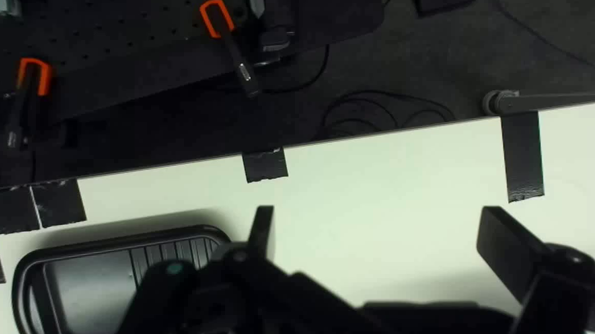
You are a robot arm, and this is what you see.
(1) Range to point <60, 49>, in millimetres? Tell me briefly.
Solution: The distance from the camera to point <60, 49> is 440 millimetres.
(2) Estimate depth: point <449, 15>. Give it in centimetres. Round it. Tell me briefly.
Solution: The range from the camera to point <449, 15> is 131 centimetres.
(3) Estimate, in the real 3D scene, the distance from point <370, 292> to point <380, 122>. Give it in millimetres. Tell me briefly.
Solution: Between point <370, 292> and point <380, 122>, the distance is 912 millimetres.
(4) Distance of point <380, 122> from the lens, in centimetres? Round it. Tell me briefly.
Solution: Relative to the camera, point <380, 122> sits at a depth of 133 centimetres.
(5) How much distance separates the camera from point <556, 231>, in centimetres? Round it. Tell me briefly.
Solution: Point <556, 231> is at a depth of 52 centimetres.
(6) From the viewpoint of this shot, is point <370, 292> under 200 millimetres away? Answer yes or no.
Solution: no
